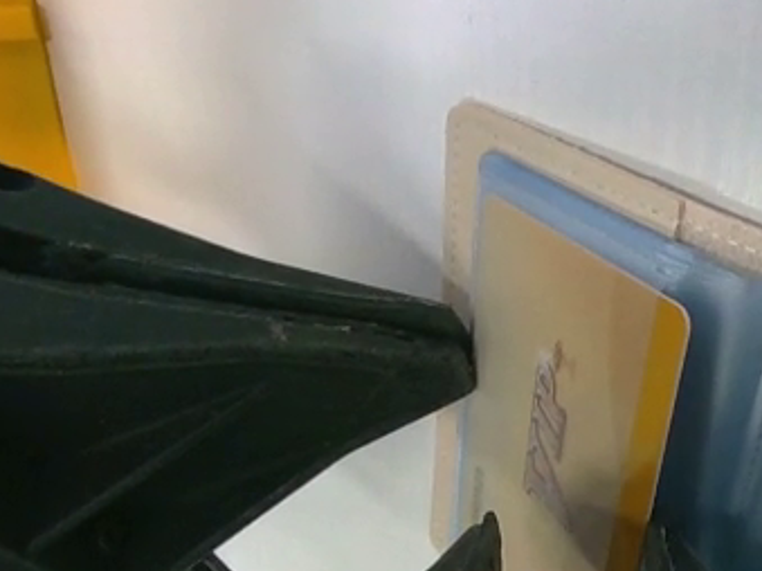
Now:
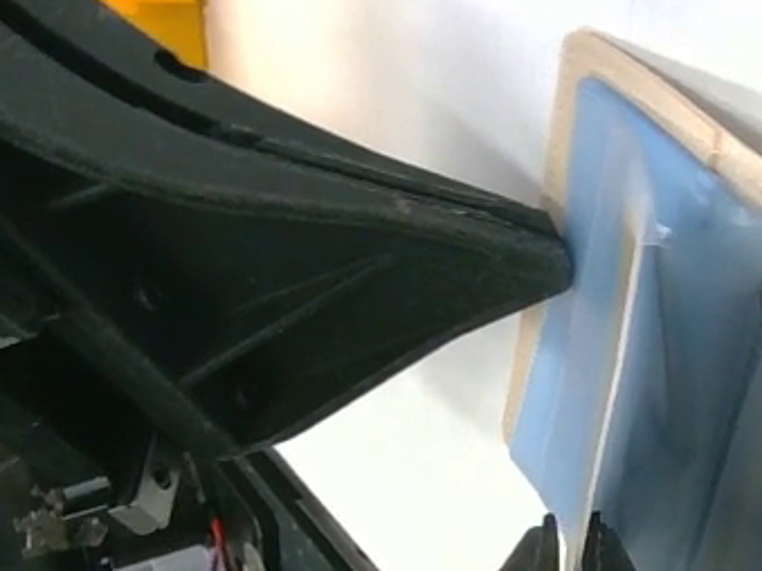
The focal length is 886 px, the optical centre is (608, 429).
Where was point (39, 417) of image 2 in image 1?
moved
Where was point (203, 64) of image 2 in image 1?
[54, 103]
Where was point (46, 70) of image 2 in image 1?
out of view
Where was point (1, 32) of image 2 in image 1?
out of view
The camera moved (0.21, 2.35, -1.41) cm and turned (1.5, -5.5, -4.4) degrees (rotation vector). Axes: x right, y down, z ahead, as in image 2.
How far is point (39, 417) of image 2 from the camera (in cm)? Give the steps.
Same point in image 1: it moved, so can't triangulate
Depth by eye ≈ 15.9 cm
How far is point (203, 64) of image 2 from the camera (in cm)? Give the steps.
Same point in image 1: (54, 103)
Lens distortion: too large to triangulate
Depth by eye ≈ 35.4 cm
